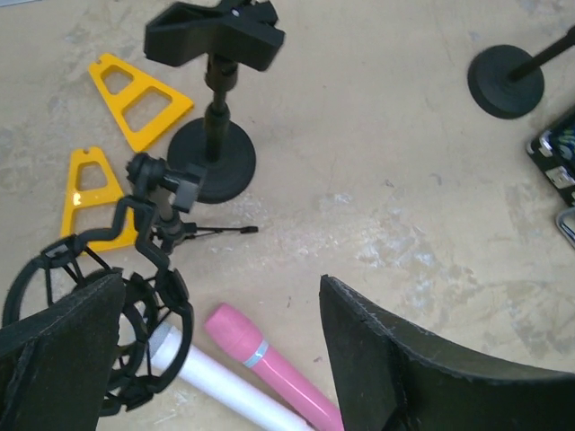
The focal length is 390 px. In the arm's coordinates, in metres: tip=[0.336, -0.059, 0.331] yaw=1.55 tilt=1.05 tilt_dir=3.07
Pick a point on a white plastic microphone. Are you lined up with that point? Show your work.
White plastic microphone: pixel (208, 376)
Spot straight below the gripper: (209, 295)
Error right in the image ~ 0.001 m
Error up in the image ~ -0.086 m
Image right, in the arm's axes = (cos(yaw), sin(yaw)) = (cos(1.55), sin(1.55)) = (0.021, 1.000)
Image up, in the arm's axes = (-sin(yaw), cos(yaw)) = (-1.000, 0.021)
Move = error right * image right + error up * image up = 0.001 * (0.021, 1.000) + (-0.086) * (-1.000, 0.021) = (0.086, -0.001) m
Goal = tip + move = (0.336, -0.059) + (0.086, -0.001) = (0.422, -0.060) m
Length of the move = sqrt(0.086**2 + (-0.001)**2) = 0.086 m
Lined up (within 0.02 m)? 0.086 >= 0.02, so no
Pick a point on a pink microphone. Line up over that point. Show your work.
Pink microphone: pixel (232, 329)
Spot straight below the gripper: (209, 295)
Error right in the image ~ 0.025 m
Error up in the image ~ -0.037 m
Image right, in the arm's axes = (cos(yaw), sin(yaw)) = (cos(1.55), sin(1.55)) = (0.021, 1.000)
Image up, in the arm's axes = (-sin(yaw), cos(yaw)) = (-1.000, 0.021)
Move = error right * image right + error up * image up = 0.025 * (0.021, 1.000) + (-0.037) * (-1.000, 0.021) = (0.038, 0.024) m
Goal = tip + move = (0.336, -0.059) + (0.038, 0.024) = (0.374, -0.035) m
Length of the move = sqrt(0.038**2 + 0.024**2) = 0.045 m
Lined up before moving (within 0.02 m)? 0.045 >= 0.02, so no
